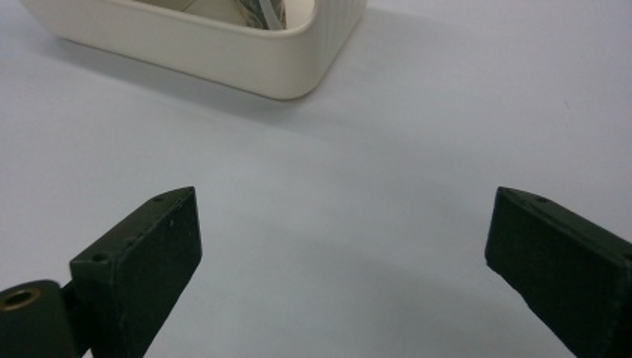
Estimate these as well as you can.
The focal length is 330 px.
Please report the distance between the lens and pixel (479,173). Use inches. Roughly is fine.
~6in

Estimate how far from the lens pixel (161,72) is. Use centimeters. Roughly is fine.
~21cm

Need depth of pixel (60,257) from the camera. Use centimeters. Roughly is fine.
~14cm

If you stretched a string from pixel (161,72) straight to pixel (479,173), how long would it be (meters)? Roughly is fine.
~0.20m

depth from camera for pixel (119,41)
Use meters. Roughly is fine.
~0.20m

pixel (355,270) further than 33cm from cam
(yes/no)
No

